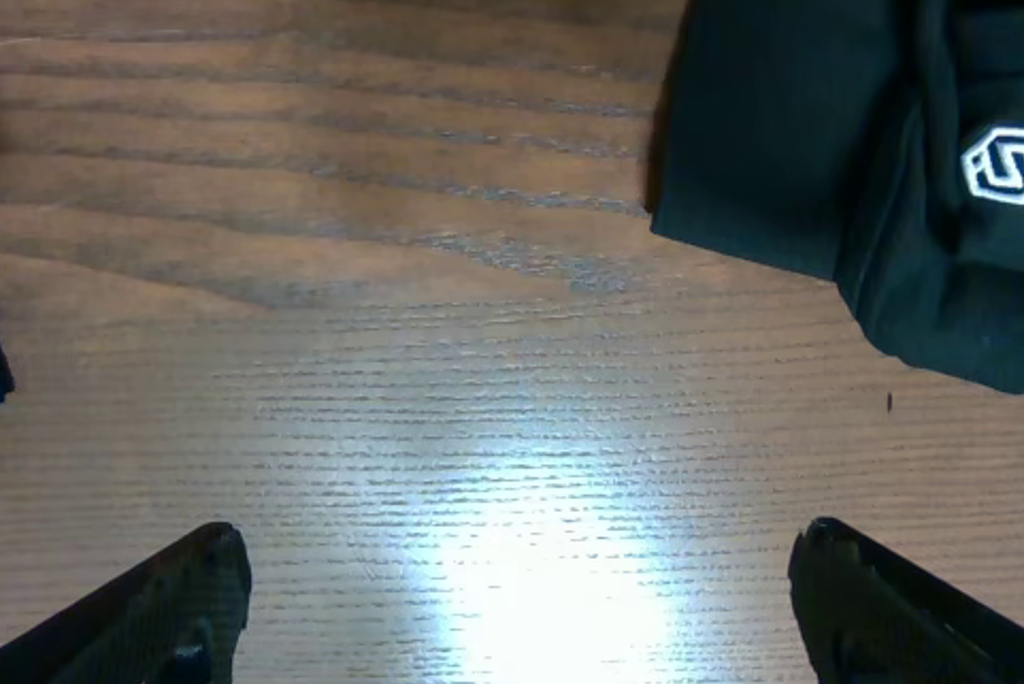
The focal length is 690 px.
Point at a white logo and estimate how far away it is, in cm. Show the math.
Pixel: (1012, 158)
Opposite edges: (1010, 128), (1010, 203)
Size in pixels = 203 − 128 = 75 px
True size ≈ 1.6 cm
Distance = focal length × true size ÷ size in pixels = 690 × 1.6 ÷ 75 = 14.7 cm
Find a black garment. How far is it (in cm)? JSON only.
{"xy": [893, 43], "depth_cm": 17.7}
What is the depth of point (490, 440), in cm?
19.9
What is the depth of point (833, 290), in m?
0.20
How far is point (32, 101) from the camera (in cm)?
17.4
